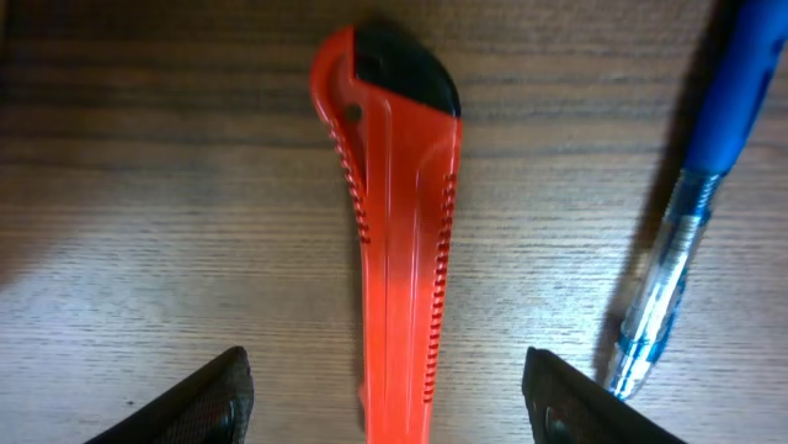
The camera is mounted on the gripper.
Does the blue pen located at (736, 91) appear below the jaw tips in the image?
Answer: no
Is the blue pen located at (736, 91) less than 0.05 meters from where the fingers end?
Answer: no
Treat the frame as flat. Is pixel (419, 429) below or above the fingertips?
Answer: below
